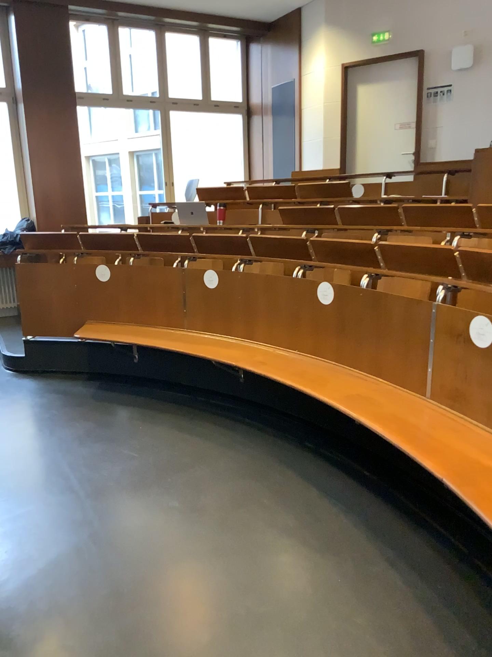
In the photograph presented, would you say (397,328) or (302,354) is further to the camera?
(302,354)

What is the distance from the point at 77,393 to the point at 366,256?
2524 millimetres

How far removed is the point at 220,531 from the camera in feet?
8.26

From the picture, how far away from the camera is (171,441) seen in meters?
3.47

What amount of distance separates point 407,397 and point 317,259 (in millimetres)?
1164

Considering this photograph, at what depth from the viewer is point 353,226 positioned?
4.12m

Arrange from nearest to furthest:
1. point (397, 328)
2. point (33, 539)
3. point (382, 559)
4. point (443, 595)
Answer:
point (443, 595)
point (382, 559)
point (33, 539)
point (397, 328)

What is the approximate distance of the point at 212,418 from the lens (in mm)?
3818

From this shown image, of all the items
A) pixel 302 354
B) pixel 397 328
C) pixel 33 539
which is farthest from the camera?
pixel 302 354

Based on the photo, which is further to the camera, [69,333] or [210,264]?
[69,333]

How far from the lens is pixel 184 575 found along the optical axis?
7.34ft

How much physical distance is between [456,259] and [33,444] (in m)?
2.73

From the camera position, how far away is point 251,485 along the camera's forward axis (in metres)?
2.91

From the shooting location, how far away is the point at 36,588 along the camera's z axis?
7.18ft

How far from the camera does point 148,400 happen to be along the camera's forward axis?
4.17 meters

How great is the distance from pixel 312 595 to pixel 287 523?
18.7 inches

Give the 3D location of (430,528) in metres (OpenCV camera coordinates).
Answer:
(0.84, 0.94, 2.48)

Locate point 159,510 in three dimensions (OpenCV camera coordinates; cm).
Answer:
(-42, 93, 269)

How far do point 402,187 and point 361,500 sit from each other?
123 inches

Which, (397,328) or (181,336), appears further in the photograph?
(181,336)

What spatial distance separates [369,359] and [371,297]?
1.18 feet

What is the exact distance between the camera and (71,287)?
470 centimetres

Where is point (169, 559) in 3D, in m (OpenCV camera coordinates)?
(-0.32, 1.02, 2.33)
